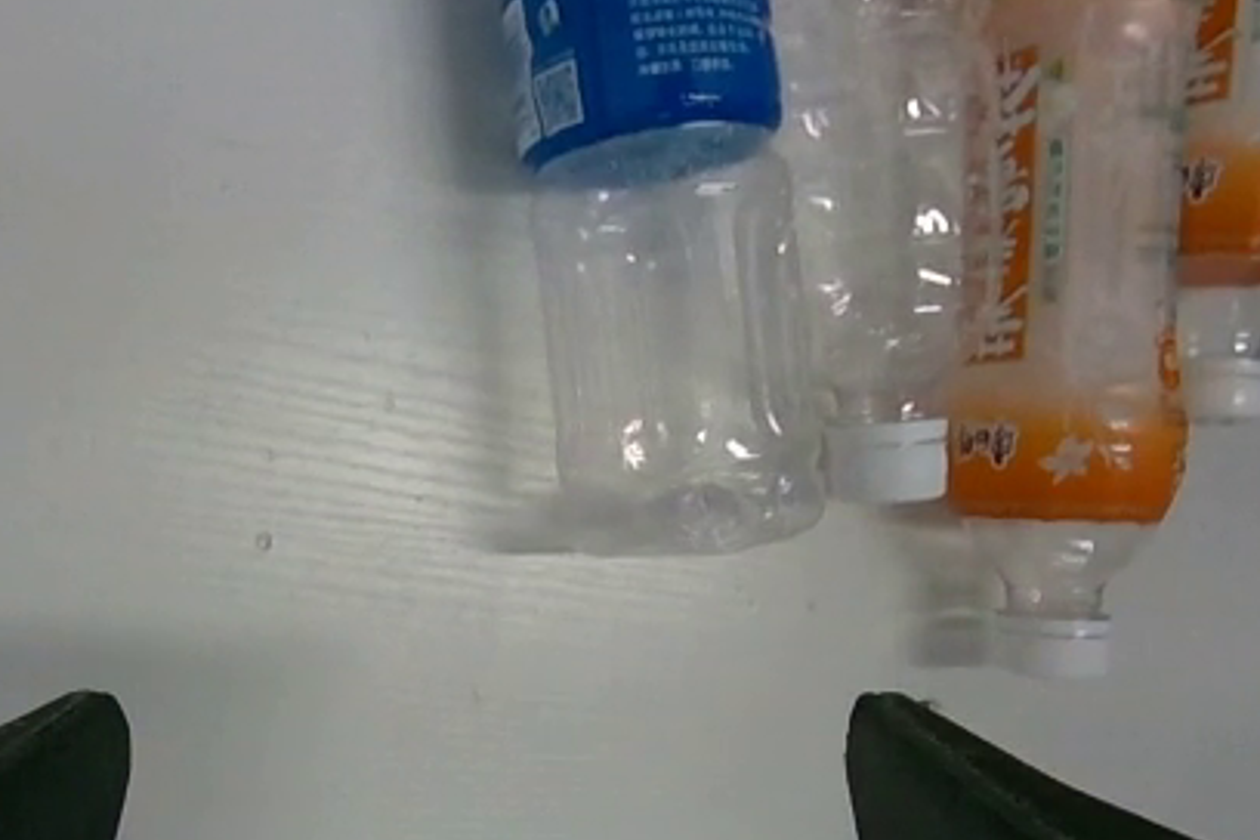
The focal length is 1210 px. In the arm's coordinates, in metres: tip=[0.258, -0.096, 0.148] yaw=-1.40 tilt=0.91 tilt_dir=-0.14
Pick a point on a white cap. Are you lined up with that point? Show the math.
White cap: pixel (881, 461)
Going straight down, the gripper lands at: (281, 632)
Gap right in the picture ~ 0.147 m
Gap up in the picture ~ 0.041 m
Picture right, in the arm's axes = (cos(yaw), sin(yaw)) = (cos(-1.40), sin(-1.40)) = (0.170, -0.985)
Picture up, in the arm's axes = (-sin(yaw), cos(yaw)) = (0.985, 0.170)
Move = gap right * picture right + gap up * picture up = 0.147 * (0.170, -0.985) + 0.041 * (0.985, 0.170) = (0.065, -0.138) m
Goal = tip + move = (0.258, -0.096) + (0.065, -0.138) = (0.323, -0.234) m
Distance to move = sqrt(0.065**2 + (-0.138)**2) = 0.153 m
Lined up (within 0.02 m)? 0.153 >= 0.02, so no
